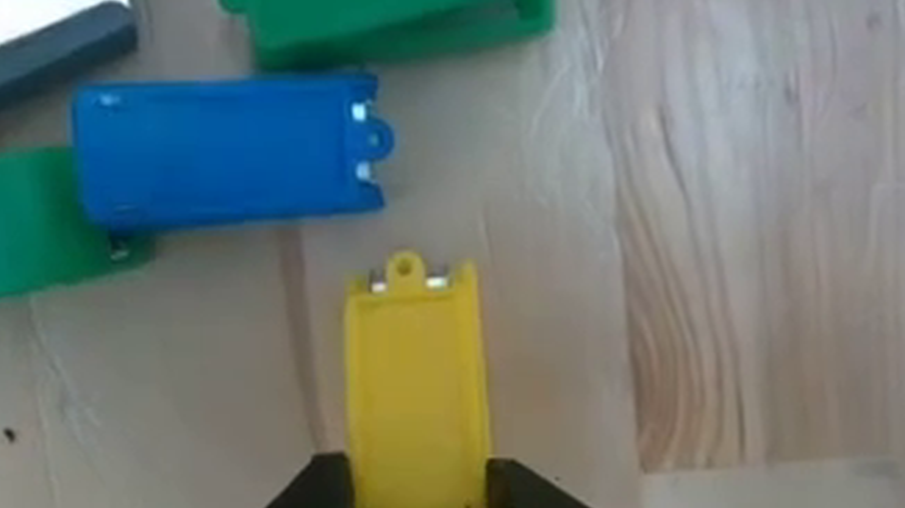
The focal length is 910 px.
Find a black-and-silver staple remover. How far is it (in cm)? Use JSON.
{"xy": [12, 15], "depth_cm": 11.7}
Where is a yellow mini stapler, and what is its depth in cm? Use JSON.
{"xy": [412, 392], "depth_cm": 11.1}
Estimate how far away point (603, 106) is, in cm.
12.1
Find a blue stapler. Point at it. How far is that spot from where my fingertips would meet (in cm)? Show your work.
Where the fingertips would meet: at (424, 493), depth ≈ 10.9 cm
Blue stapler: at (229, 151), depth ≈ 10.9 cm
Forward = object depth - fingertip depth = 10.9 - 10.9 = 0.0 cm
Right of the fingertips ≈ -2.3 cm
Down from the fingertips ≈ -4.1 cm
Distance = √(forward² + right² + down²) = √(0.0² + (-2.3)² + (-4.1)²) = 4.7 cm
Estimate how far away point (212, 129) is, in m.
0.108
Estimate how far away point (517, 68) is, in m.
0.122
